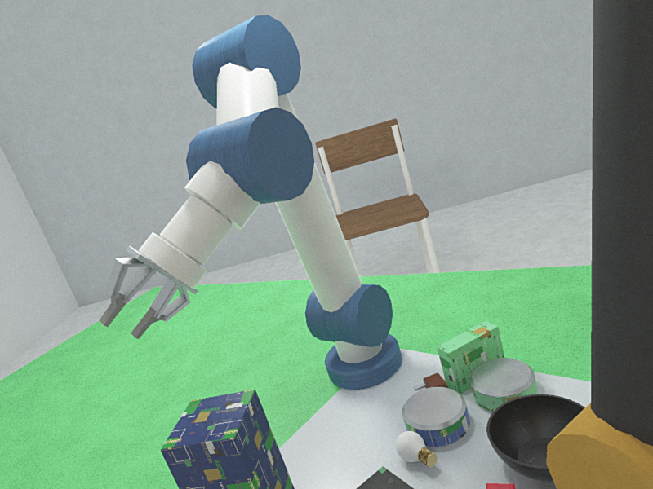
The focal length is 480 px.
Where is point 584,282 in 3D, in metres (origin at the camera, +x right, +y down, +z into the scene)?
(0.475, 0.070, 0.891)

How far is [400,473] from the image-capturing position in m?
0.59

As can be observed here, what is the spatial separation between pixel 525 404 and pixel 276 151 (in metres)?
0.42

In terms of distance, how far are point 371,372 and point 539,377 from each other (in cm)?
24.5

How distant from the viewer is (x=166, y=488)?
693 mm

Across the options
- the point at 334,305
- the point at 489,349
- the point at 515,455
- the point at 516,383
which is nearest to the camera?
the point at 515,455

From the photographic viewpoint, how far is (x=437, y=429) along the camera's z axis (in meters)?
0.60

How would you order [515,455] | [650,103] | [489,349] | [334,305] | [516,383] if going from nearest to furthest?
[650,103]
[515,455]
[516,383]
[489,349]
[334,305]

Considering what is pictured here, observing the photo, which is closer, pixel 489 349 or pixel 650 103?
pixel 650 103

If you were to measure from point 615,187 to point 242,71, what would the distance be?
1.486 feet

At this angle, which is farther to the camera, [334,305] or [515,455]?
[334,305]

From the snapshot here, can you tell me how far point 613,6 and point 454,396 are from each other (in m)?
0.52

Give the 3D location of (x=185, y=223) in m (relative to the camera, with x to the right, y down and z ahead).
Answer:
(-0.149, -0.022, 0.509)

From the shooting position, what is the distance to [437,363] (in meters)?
0.79

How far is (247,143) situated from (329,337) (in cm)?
40.9

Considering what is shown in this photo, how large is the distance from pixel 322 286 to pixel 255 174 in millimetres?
300

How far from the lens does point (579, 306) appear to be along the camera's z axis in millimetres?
823

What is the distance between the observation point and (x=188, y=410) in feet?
1.56

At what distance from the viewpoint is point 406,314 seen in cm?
97.2

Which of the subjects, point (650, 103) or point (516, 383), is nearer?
point (650, 103)

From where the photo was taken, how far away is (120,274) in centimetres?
47.2

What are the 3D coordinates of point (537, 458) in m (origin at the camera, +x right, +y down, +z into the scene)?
(0.241, 0.244, 0.551)

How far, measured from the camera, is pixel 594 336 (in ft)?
1.06
